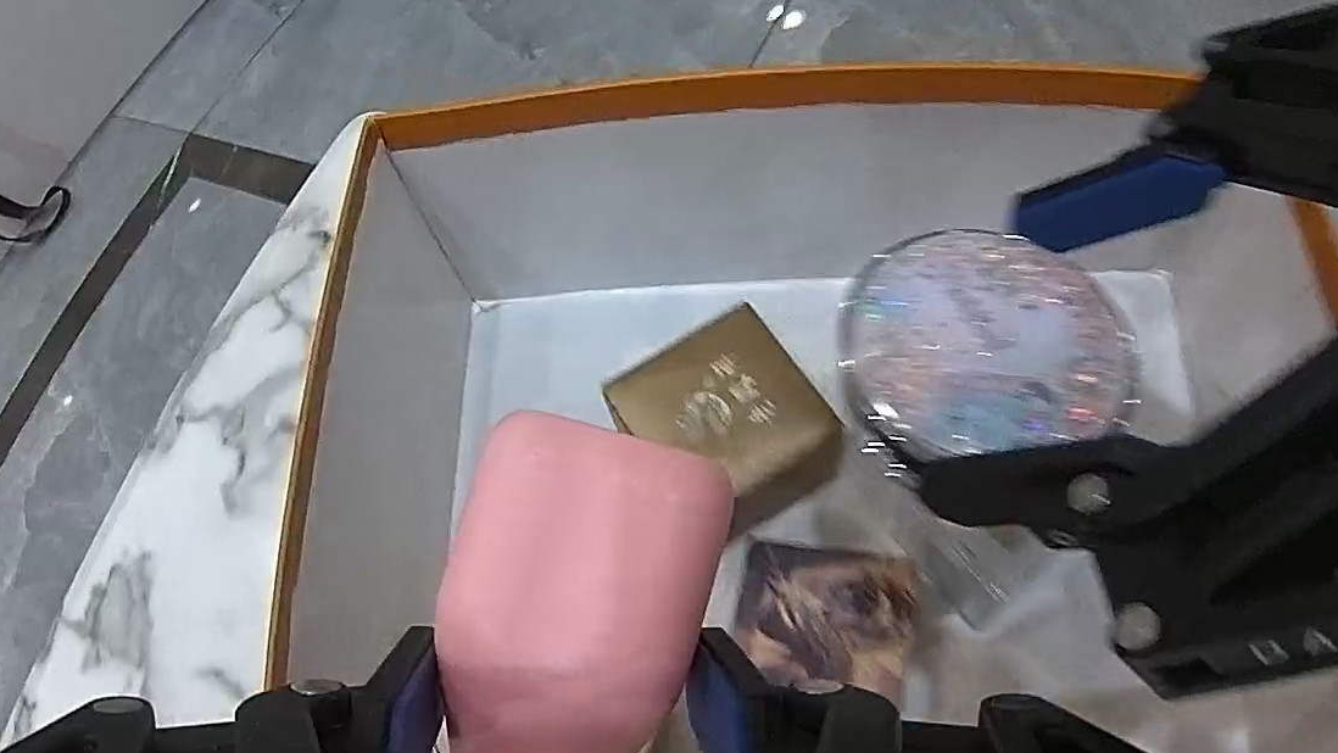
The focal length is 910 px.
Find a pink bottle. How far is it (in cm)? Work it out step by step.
Location: (576, 595)
Endpoints: (434, 635), (675, 703)
Apparent size = √((675 - 434)² + (703 - 635)²) = 250 px
True size ≈ 3.8 cm
Depth = focal length · true size / apparent size = 910 · 3.8 / 250 = 13.8 cm
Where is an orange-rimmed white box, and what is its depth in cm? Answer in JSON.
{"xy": [328, 304], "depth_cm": 24.7}
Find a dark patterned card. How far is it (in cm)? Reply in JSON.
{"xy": [830, 615], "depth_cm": 27.1}
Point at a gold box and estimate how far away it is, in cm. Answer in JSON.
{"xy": [726, 407], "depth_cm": 28.4}
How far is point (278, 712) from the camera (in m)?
0.10
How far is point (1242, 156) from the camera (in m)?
0.14
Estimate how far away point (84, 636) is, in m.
0.35
